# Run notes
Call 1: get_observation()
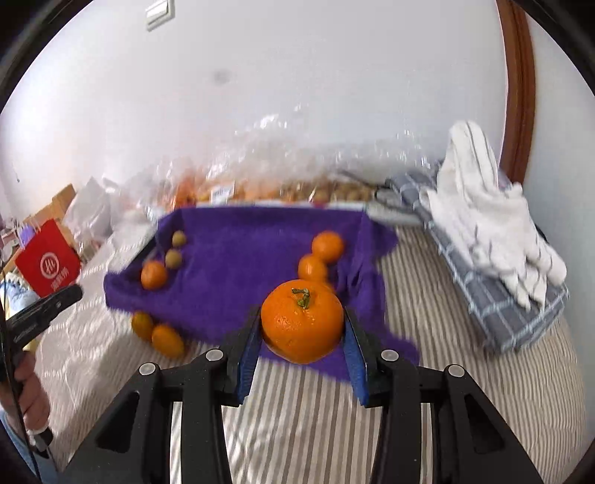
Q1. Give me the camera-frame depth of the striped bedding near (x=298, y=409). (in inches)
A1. 6

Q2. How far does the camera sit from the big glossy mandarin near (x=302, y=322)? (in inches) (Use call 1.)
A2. 4

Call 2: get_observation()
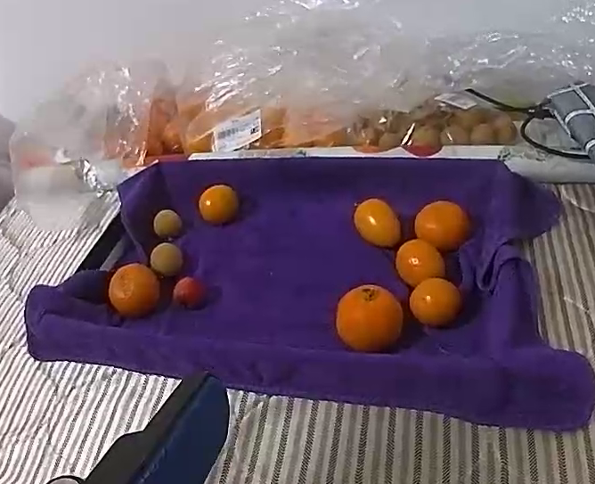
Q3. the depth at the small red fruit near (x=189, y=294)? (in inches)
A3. 16

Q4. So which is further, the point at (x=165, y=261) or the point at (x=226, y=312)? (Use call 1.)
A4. point at (x=165, y=261)

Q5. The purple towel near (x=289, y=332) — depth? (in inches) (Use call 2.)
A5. 15

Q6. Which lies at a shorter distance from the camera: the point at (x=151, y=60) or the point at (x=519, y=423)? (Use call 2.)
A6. point at (x=519, y=423)

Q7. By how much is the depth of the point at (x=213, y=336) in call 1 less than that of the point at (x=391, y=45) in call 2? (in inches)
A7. 11

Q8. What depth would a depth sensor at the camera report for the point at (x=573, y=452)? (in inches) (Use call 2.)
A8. 10

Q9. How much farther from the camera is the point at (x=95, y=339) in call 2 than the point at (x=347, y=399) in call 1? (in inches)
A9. 8

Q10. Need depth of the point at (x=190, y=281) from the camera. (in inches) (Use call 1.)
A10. 11

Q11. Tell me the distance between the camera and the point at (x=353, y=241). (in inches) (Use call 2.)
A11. 17

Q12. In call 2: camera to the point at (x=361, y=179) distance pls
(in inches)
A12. 18

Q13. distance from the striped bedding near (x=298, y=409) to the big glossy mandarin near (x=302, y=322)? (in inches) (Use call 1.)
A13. 5

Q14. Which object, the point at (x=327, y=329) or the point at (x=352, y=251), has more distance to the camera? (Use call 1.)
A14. point at (x=352, y=251)

